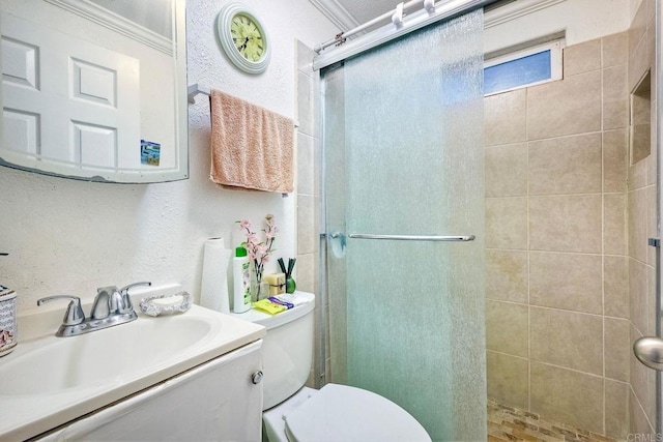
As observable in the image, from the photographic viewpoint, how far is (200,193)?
1.02 metres

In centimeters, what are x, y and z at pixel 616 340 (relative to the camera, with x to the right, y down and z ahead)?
(135, 57, 138)

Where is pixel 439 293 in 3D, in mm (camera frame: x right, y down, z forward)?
(415, 278, 1110)

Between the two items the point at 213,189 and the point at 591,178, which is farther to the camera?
the point at 591,178

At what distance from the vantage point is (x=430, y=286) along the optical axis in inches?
44.6

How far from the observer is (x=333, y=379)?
4.95ft

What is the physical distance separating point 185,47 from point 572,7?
1.85m

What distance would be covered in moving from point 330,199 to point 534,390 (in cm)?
153

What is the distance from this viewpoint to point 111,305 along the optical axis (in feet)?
2.52

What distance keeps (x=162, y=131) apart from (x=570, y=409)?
224 cm

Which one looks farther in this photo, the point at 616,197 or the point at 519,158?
the point at 519,158

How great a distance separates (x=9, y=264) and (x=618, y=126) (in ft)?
7.40

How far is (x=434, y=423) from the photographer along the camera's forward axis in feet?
3.80

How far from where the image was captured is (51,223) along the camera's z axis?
0.73m

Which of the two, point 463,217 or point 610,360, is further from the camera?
point 610,360

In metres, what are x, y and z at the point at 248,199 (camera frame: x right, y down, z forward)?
(-0.34, -0.09, 1.17)

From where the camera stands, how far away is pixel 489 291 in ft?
5.66

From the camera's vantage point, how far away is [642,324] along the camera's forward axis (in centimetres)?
112

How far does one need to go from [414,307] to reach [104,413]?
3.30 feet

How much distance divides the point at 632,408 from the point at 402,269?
4.02 feet

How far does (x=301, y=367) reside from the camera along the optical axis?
1.10 metres
